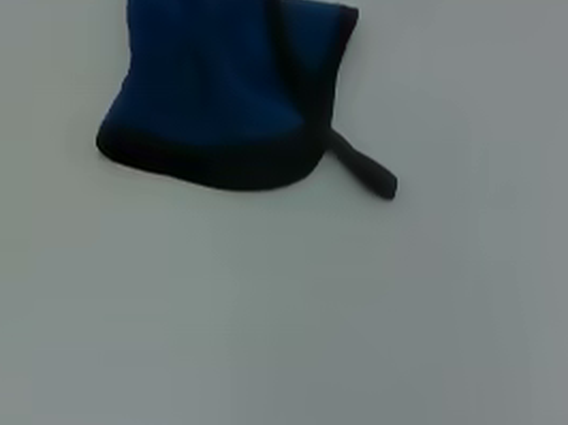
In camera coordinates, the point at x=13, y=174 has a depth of 0.572m.
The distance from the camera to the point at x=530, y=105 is 0.599m.
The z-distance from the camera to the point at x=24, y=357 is 0.522m.
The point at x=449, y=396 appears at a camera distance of 0.520m.
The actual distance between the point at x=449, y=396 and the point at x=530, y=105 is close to 0.151m.
